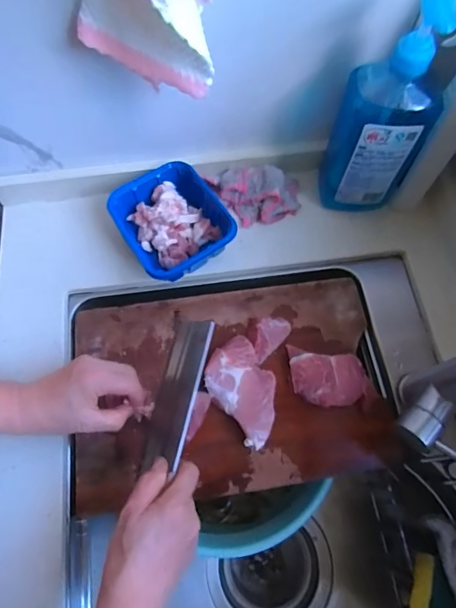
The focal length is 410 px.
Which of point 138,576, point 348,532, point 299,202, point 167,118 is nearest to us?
point 138,576

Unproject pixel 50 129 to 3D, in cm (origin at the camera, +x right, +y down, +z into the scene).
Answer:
(-21.7, -21.4, 49.8)

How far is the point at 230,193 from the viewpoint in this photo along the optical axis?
0.555 meters

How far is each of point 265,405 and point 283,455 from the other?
62 millimetres

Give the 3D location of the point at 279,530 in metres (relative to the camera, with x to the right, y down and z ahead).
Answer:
(0.065, 0.284, 0.518)

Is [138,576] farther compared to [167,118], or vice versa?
[167,118]

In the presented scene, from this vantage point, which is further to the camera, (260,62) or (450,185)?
(450,185)

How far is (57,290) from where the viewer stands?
530 millimetres

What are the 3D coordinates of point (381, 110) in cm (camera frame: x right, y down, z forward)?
(16.2, -20.5, 43.3)

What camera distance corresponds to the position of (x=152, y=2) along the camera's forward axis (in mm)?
303

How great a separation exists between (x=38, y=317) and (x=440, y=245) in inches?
20.91

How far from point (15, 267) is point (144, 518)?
370 mm

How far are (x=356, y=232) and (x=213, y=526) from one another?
44.4 centimetres

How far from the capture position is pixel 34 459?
0.458 meters

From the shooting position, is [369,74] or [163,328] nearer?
[369,74]

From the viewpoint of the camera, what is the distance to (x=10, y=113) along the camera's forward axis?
46.8 centimetres

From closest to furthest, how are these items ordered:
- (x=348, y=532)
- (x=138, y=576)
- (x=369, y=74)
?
(x=138, y=576)
(x=369, y=74)
(x=348, y=532)

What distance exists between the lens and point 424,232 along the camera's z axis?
21.66 inches

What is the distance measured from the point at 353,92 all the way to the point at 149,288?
0.337 meters

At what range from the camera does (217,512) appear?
22.37 inches

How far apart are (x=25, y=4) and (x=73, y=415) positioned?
0.391 meters

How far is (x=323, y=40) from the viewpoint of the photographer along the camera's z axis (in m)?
0.436

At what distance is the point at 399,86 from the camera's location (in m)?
0.418
